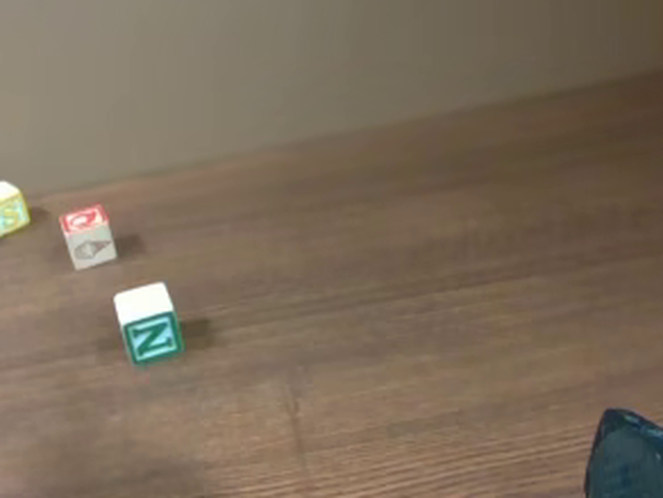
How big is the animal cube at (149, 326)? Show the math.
Real span: about 4.0 cm
Edges: (139, 287), (158, 357)
Span in the image = sqrt((158 - 139)^2 + (357 - 287)^2) = 73 px
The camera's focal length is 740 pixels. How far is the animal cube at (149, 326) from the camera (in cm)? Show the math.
Distance from the camera = focal length * real span / span in the image = 740 * 4.0 / 73 = 40.5 cm
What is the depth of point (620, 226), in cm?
45.3
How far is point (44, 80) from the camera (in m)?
0.595
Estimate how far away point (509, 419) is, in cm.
33.0
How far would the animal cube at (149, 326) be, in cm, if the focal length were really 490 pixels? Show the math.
Distance from the camera = focal length * real span / span in the image = 490 * 4.0 / 73 = 26.8 cm
